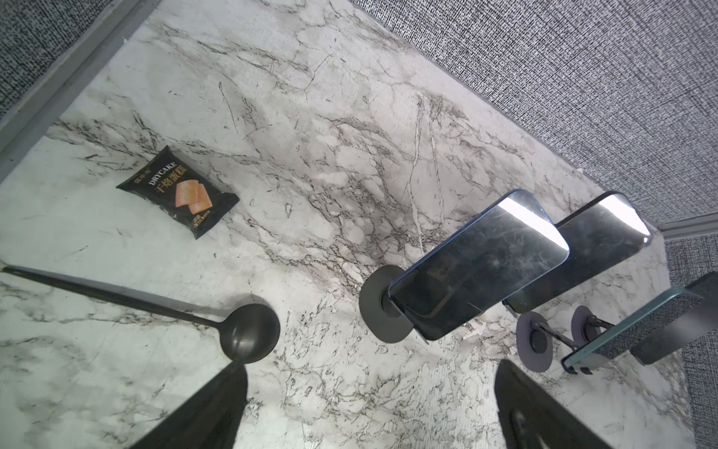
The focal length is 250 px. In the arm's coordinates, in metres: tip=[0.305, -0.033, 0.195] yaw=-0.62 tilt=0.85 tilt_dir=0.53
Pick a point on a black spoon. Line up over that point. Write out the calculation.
Black spoon: at (248, 329)
Going straight down, the gripper lands at: (290, 331)
Gap right in the picture ≈ -0.040 m
Gap up in the picture ≈ 0.003 m
Picture right, in the arm's axes = (cos(yaw), sin(yaw)) = (cos(-0.62), sin(-0.62)) = (0.814, -0.581)
Picture up, in the arm's axes = (-sin(yaw), cos(yaw)) = (0.581, 0.814)
Move = gap right × picture right + gap up × picture up = -0.040 × (0.814, -0.581) + 0.003 × (0.581, 0.814) = (-0.031, 0.026) m
New position = tip + move = (0.305, -0.033) + (-0.031, 0.026) = (0.274, -0.007) m
Distance to move = √((-0.031)² + 0.026²) = 0.040 m
Lined up already (within 0.02 m)? 0.040 ≥ 0.02, so no
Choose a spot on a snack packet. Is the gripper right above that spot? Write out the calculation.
Snack packet: at (165, 183)
Going straight down, the gripper lands at: (290, 331)
Gap right in the picture ≈ -0.120 m
Gap up in the picture ≈ 0.120 m
Picture right, in the arm's axes = (cos(yaw), sin(yaw)) = (cos(-0.62), sin(-0.62)) = (0.814, -0.581)
Picture up, in the arm's axes = (-sin(yaw), cos(yaw)) = (0.581, 0.814)
Move = gap right × picture right + gap up × picture up = -0.120 × (0.814, -0.581) + 0.120 × (0.581, 0.814) = (-0.028, 0.167) m
New position = tip + move = (0.305, -0.033) + (-0.028, 0.167) = (0.277, 0.134) m
Distance to move = √((-0.028)² + 0.167²) = 0.169 m
Lined up (within 0.02 m)? 0.169 ≥ 0.02, so no
